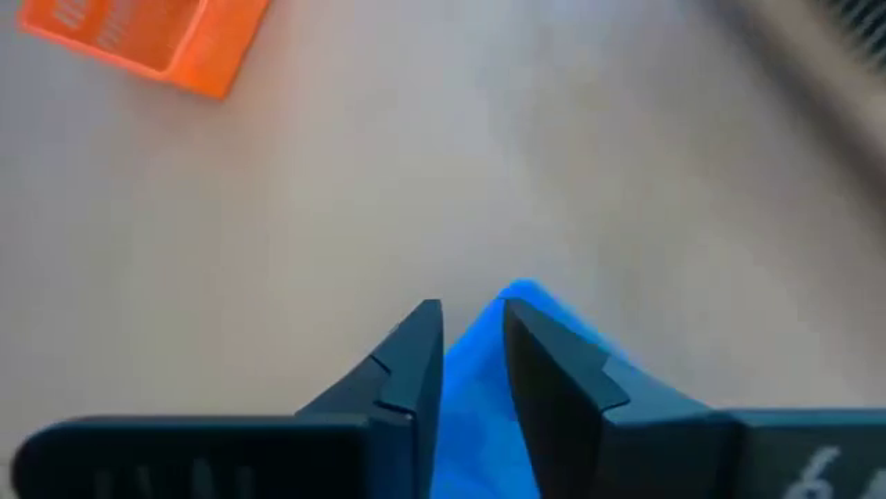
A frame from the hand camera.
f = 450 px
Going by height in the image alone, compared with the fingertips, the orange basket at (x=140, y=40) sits higher.
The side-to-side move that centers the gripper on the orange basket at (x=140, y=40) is 21.8 cm to the left.
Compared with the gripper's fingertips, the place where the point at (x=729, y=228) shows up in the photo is higher.
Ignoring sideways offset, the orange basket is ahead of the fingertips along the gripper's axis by 24.4 cm.
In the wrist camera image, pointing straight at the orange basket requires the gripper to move up.
